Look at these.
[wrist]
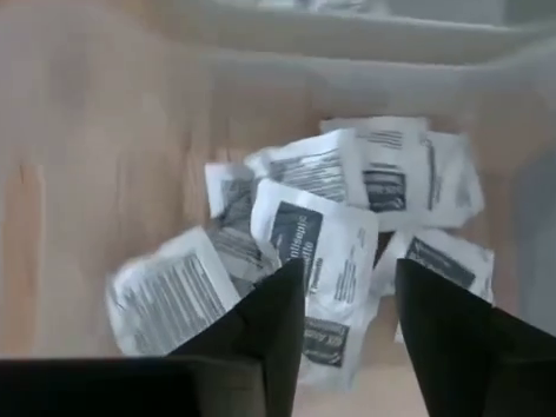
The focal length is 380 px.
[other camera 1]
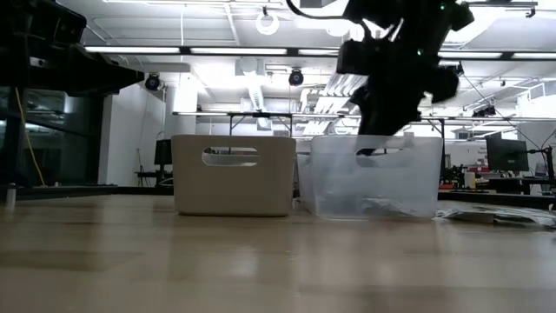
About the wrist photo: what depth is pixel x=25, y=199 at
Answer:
17.4 centimeters
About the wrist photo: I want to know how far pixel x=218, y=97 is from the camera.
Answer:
18.4 centimeters
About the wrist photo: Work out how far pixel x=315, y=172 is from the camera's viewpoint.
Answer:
17.0 centimeters
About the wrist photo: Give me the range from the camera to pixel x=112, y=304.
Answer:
16.9 centimeters
